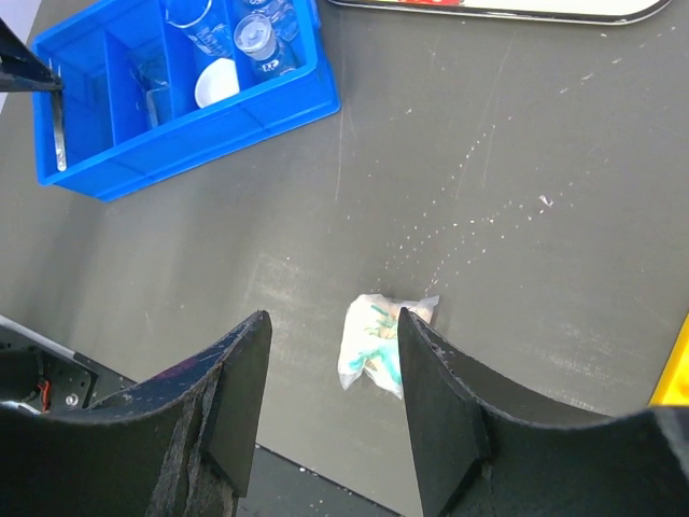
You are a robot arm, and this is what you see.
Operator: Please say distance from gripper finger tip until the white-and-teal packet at pixel (379, 339).
Robot: 231 mm.
